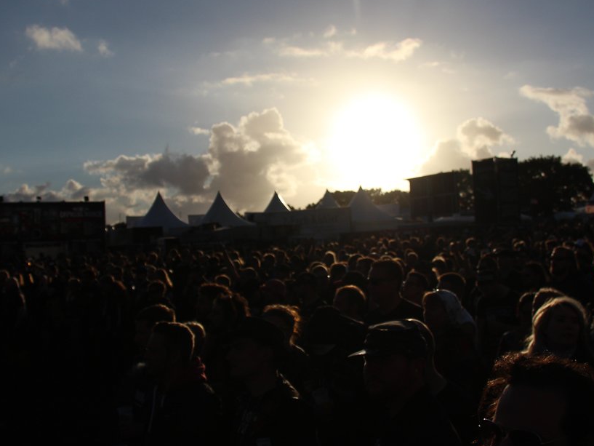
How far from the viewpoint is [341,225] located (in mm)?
29341

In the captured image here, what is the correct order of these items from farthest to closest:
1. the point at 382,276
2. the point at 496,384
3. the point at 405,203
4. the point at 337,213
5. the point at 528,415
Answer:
1. the point at 405,203
2. the point at 337,213
3. the point at 382,276
4. the point at 496,384
5. the point at 528,415

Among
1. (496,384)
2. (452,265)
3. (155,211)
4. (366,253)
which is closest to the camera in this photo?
(496,384)

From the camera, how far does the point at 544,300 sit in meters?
3.97

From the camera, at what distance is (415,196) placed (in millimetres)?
37978

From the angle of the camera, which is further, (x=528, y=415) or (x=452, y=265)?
(x=452, y=265)

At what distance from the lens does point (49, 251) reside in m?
43.2

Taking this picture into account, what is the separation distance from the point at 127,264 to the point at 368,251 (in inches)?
244

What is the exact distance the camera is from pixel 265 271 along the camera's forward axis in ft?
37.9

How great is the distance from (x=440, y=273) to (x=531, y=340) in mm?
4439

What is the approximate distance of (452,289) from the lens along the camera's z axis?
6.01m

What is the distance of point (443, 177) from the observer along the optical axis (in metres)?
36.6

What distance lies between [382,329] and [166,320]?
2.40 m

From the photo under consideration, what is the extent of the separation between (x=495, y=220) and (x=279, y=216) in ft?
37.0

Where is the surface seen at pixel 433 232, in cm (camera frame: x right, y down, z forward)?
(736, 51, 3089)

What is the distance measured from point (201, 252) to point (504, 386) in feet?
50.4

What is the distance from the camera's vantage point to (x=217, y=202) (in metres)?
37.2

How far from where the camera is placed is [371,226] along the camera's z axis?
32557 millimetres

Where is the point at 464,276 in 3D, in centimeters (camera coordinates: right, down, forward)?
(276, 88, 943)

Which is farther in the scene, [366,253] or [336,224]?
[336,224]

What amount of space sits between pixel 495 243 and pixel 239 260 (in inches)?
298

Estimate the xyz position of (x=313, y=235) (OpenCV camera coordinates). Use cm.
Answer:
(86, 63, 2940)
